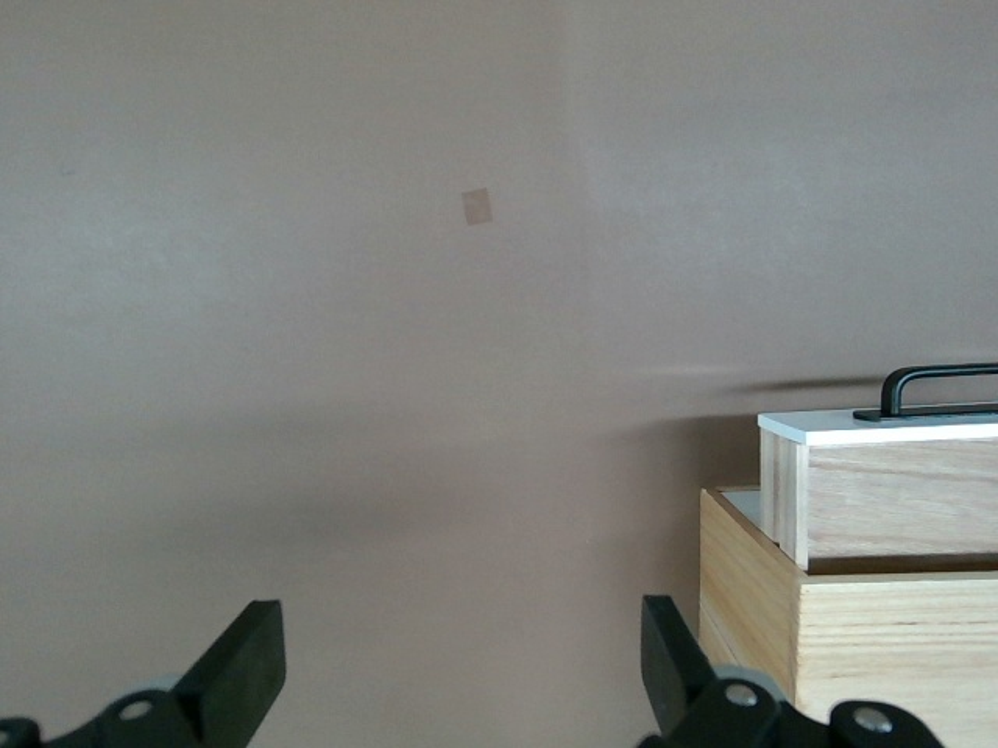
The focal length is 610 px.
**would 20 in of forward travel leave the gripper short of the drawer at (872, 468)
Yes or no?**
no

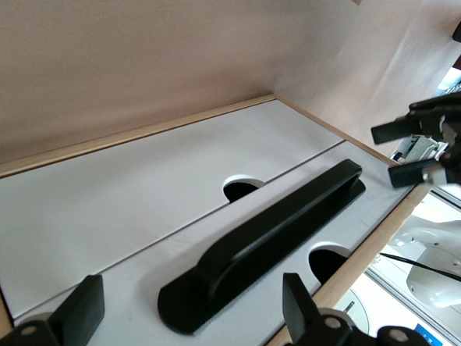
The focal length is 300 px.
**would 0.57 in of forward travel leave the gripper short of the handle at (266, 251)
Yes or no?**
yes

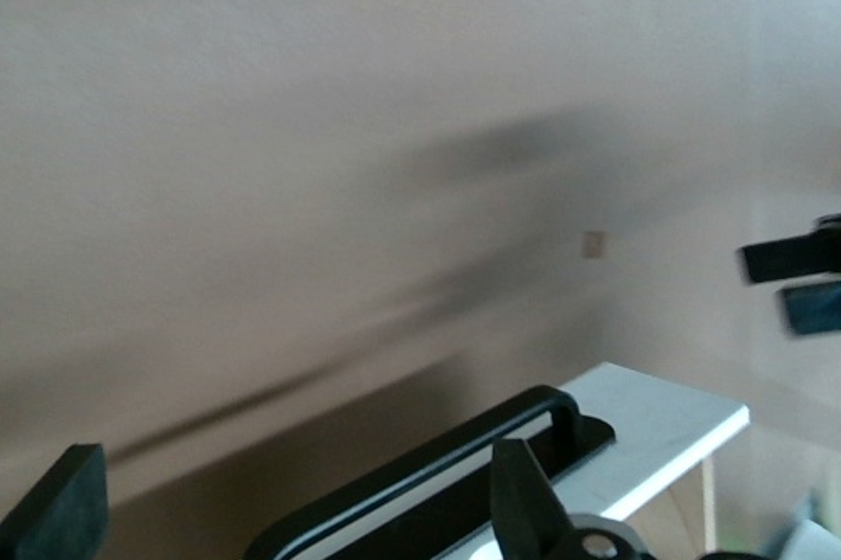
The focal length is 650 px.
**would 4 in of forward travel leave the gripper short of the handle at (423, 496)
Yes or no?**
yes

